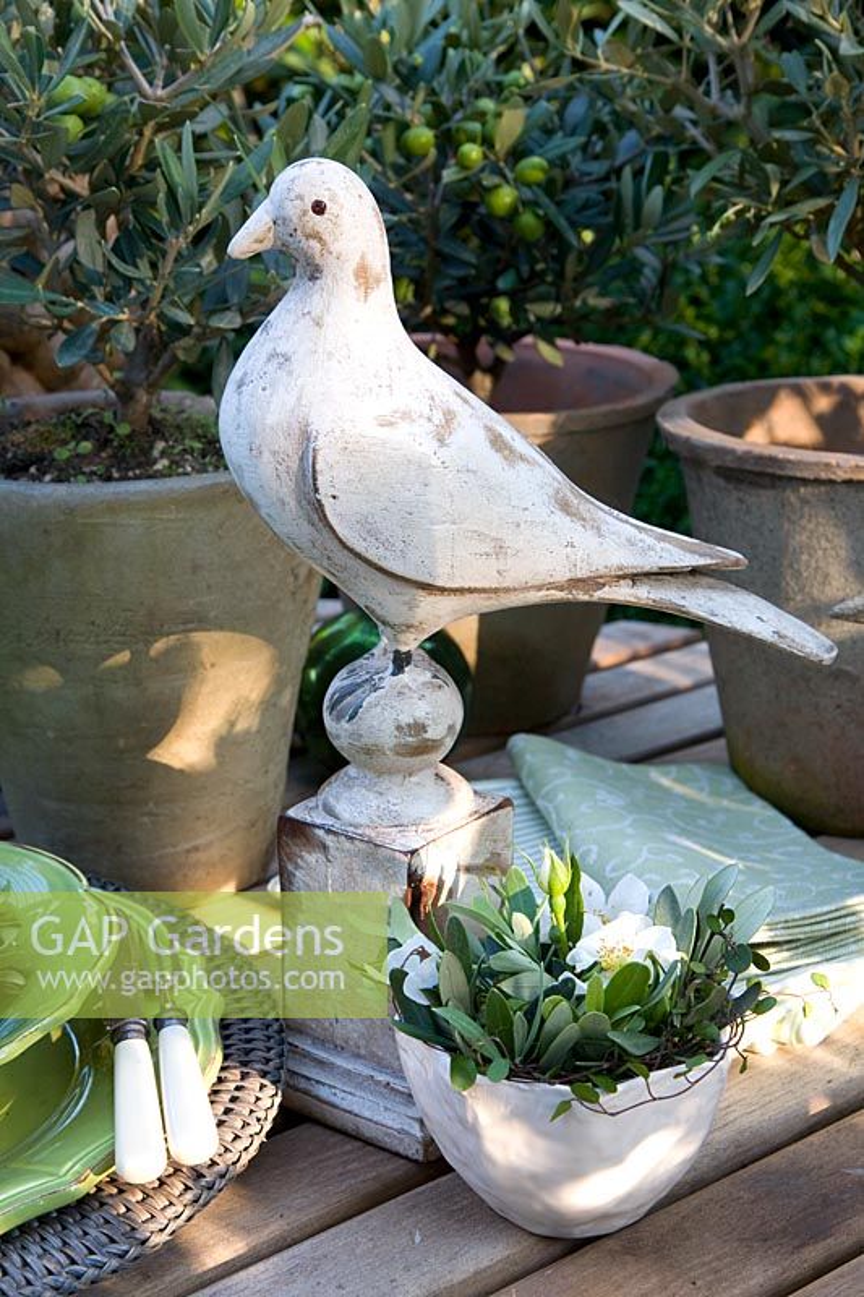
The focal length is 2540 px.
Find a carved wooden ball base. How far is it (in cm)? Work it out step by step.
Location: (391, 856)
Edges: (352, 1134), (415, 652)
Apparent size = √((415 - 352)² + (1134 - 652)²) = 486 px
True size ≈ 21.3 cm
Distance = focal length · true size / apparent size = 2540 · 21.3 / 486 = 111.3 cm
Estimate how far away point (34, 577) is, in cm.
123.0
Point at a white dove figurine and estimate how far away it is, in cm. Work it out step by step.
Location: (423, 454)
Edges: (229, 250), (827, 659)
Apparent size = √((827 - 229)² + (659 - 250)²) = 724 px
True size ≈ 30.1 cm
Distance = focal length · true size / apparent size = 2540 · 30.1 / 724 = 105.6 cm
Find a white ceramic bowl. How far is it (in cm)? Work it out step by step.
Location: (568, 1148)
Edges: (428, 1125), (694, 1155)
Apparent size = √((694 - 428)² + (1155 - 1125)²) = 268 px
True size ≈ 10.6 cm
Distance = focal length · true size / apparent size = 2540 · 10.6 / 268 = 100.5 cm
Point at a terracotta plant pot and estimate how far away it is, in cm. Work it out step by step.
Location: (799, 566)
Edges: (767, 381), (812, 829)
Apparent size = √((812 - 767)² + (829 - 381)²) = 450 px
True size ≈ 24.2 cm
Distance = focal length · true size / apparent size = 2540 · 24.2 / 450 = 136.6 cm
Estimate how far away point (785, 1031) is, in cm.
117.6
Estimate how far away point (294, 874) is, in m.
1.130
